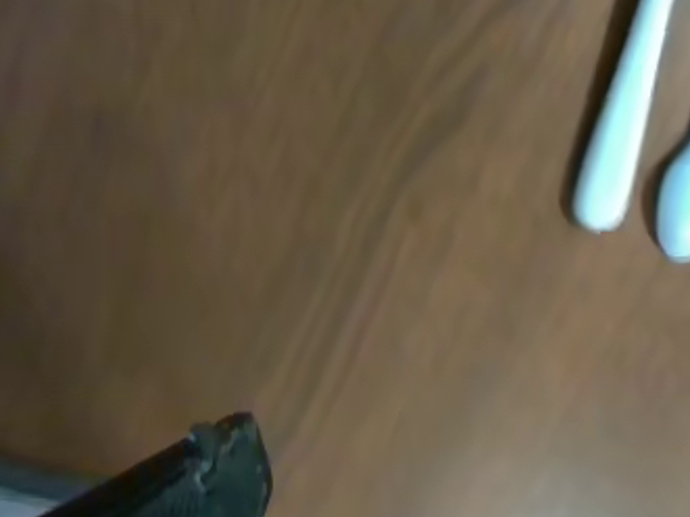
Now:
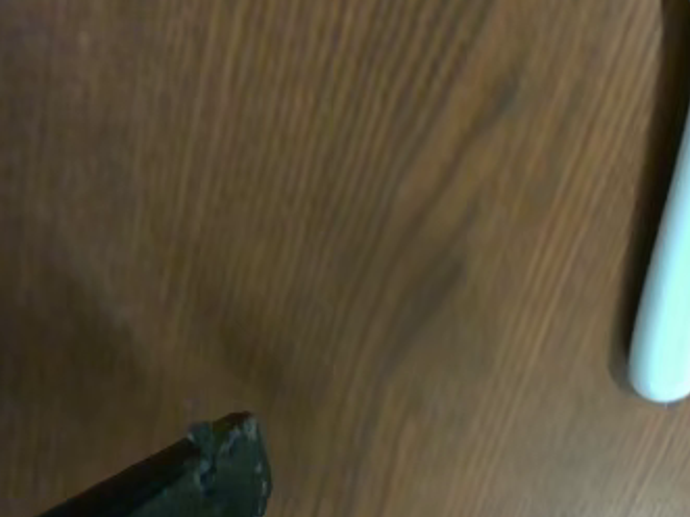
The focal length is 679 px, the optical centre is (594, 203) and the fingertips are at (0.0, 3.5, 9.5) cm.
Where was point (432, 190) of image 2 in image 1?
[456, 53]
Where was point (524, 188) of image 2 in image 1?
[518, 61]
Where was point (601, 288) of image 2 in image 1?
[561, 140]
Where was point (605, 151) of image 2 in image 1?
[576, 43]
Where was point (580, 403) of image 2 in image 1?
[536, 226]
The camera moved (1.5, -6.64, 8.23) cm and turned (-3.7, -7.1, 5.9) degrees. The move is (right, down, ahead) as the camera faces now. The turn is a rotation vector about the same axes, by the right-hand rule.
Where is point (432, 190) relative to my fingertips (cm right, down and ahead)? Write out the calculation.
In image 1: (456, 53)
Lens distortion: small
Without the rotation = (456, 53) rotated by (3.7, 7.1, -5.9) degrees = (524, 20)
Shift in y = 20 - 190 = -170 px
Pixels from centre = 20 - 203 = -183 px
Depth = (focal length * move down - pixels from centre * move ahead) / shift = (679 * (-6.64) - (-183) * 8.23) / (-170) = (-4508.56 - (-1506.09)) / (-170) = -3002.47 / (-170) = 17.7 cm
Right of the camera = (x - centre x) * depth / focal length = (432 - 594) * 17.7 / 679 = -4.2 cm
Down from the camera = (y - centre y) * depth / focal length = (190 - 203) * 17.7 / 679 = -0.3 cm
Offset = (right, down, depth) - fingertips = (-4.2, -0.3, 17.7) - (0.0, 3.5, 9.5) = (-4.2, -3.8, 8.2) cm
Would closing now pinch that exact spot? no
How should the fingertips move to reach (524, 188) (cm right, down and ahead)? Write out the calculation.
In image 1: (518, 61)
Lens distortion: small
Without the rotation = (518, 61) rotated by (3.7, 7.1, -5.9) degrees = (585, 20)
Shift in y = 20 - 188 = -168 px
Pixels from centre = 20 - 203 = -183 px
Depth = (focal length * move down - pixels from centre * move ahead) / shift = (679 * (-6.64) - (-183) * 8.23) / (-168) = (-4508.56 - (-1506.09)) / (-168) = -3002.47 / (-168) = 17.9 cm
Right of the camera = (x - centre x) * depth / focal length = (524 - 594) * 17.9 / 679 = -1.8 cm
Down from the camera = (y - centre y) * depth / focal length = (188 - 203) * 17.9 / 679 = -0.4 cm
Offset = (right, down, depth) - fingertips = (-1.8, -0.4, 17.9) - (0.0, 3.5, 9.5) = (-1.8, -3.9, 8.4) cm
Would closing now pinch that exact spot? no
